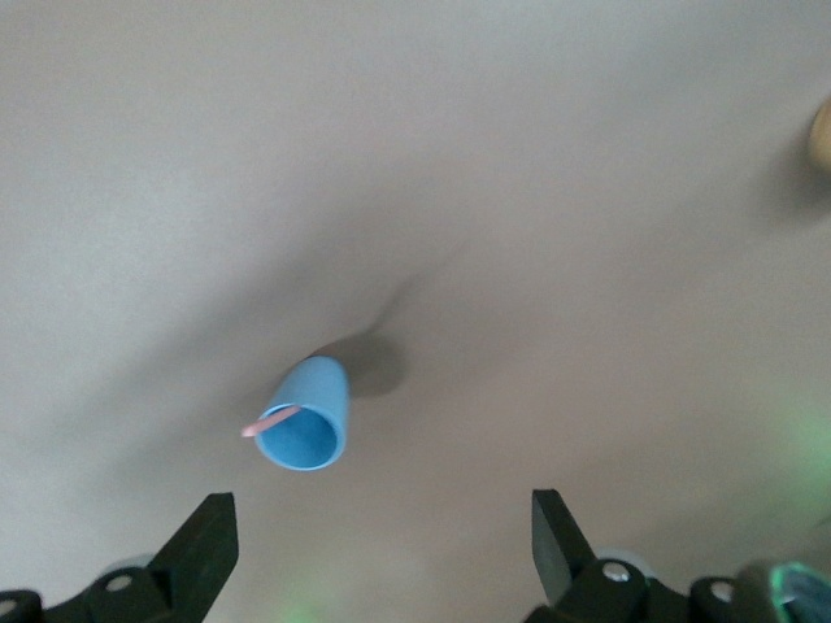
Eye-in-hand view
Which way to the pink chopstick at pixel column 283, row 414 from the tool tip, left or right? Easy: left.
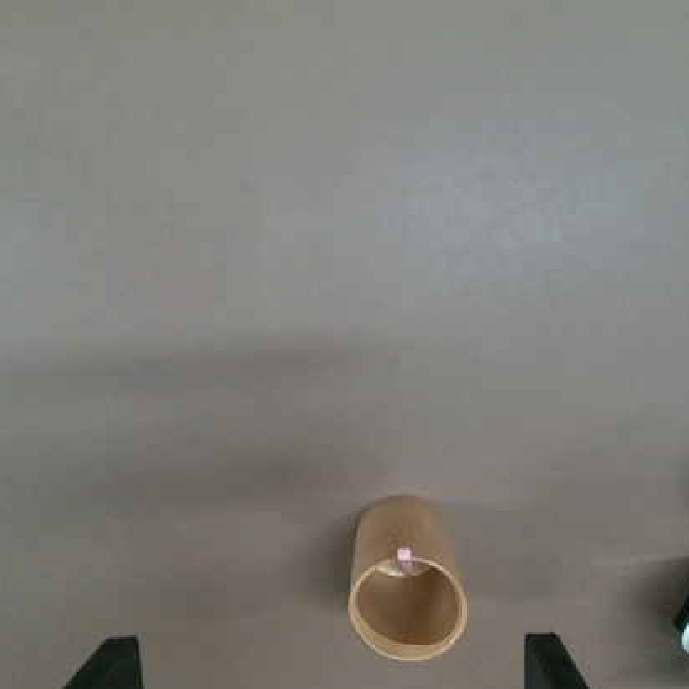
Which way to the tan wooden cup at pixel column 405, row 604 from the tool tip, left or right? Easy: right.
